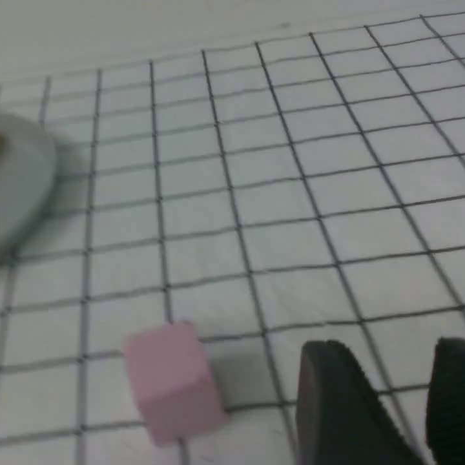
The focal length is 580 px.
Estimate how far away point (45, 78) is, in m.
0.557
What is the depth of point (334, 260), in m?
0.326
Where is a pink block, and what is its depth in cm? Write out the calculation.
Pixel: (174, 381)
Opposite edges: (154, 328), (190, 436)
Span in the image = √((190 - 154)² + (436 - 328)²) = 114 px
True span ≈ 5.2 cm
Depth = focal length · true span / span in the image = 580 · 5.2 / 114 = 26.5 cm
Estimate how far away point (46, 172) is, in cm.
42.6
